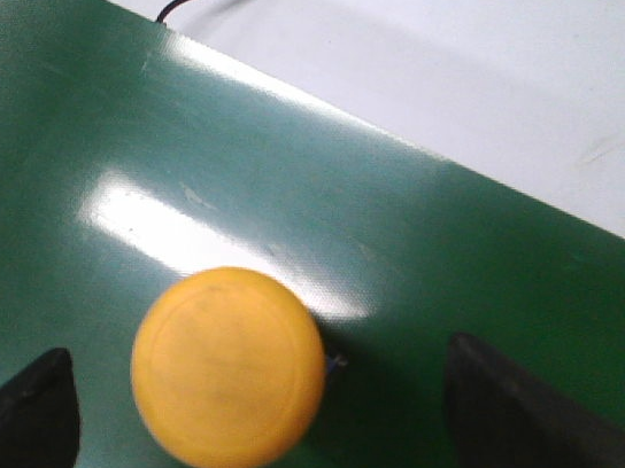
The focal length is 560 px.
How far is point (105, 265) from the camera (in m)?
0.195
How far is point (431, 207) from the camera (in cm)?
18.2
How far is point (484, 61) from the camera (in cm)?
26.2
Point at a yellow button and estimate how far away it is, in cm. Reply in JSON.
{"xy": [228, 352], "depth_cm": 11.3}
